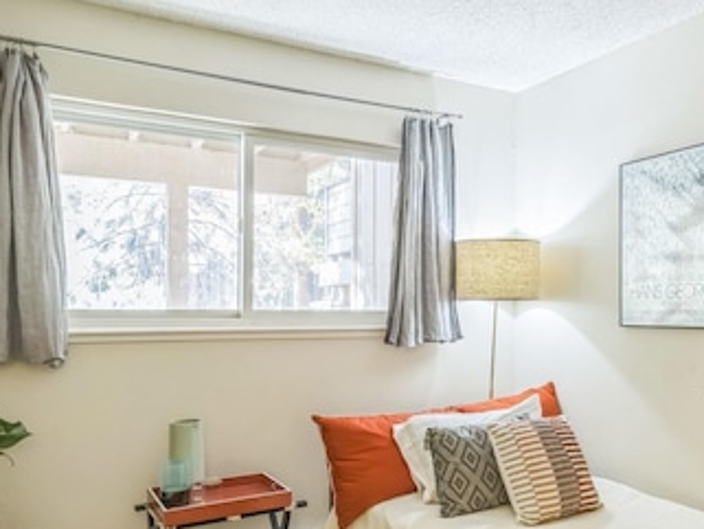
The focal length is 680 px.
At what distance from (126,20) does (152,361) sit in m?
1.34

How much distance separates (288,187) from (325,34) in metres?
0.68

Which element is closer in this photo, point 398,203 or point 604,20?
point 604,20

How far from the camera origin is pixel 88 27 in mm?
2921

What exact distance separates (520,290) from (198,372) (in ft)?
4.84

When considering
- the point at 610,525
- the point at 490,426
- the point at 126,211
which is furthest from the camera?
the point at 126,211

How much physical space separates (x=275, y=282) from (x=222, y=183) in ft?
1.57

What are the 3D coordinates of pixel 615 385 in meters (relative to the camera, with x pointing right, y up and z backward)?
(1.17, -0.53, -2.85)

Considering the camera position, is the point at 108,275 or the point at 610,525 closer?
the point at 610,525

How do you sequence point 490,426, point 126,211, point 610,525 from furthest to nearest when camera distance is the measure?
point 126,211 → point 490,426 → point 610,525

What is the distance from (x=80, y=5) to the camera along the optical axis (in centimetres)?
292

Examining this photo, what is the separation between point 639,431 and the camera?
2.70 meters

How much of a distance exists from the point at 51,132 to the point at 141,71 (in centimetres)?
43

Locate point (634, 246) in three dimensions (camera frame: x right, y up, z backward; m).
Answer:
(1.21, 0.08, -2.78)

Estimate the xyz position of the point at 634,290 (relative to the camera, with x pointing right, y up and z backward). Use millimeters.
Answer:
(1207, -109, -2763)

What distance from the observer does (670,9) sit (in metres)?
2.59

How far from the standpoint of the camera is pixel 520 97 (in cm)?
365

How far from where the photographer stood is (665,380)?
8.49 ft

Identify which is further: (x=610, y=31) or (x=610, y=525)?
(x=610, y=31)

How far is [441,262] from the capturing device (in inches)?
131

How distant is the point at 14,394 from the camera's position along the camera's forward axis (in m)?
2.69

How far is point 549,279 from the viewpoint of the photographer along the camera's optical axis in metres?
3.34

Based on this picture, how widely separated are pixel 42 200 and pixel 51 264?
23 cm
